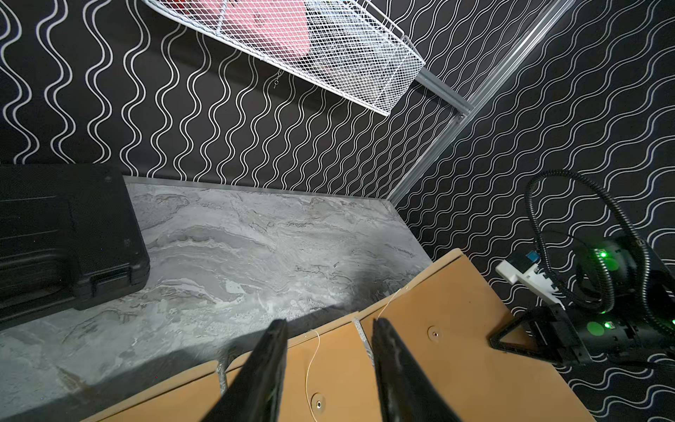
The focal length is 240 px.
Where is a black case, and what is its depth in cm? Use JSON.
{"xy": [74, 254], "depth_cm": 26.1}
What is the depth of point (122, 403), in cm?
24.8
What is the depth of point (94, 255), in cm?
27.0
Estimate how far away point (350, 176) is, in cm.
77.6
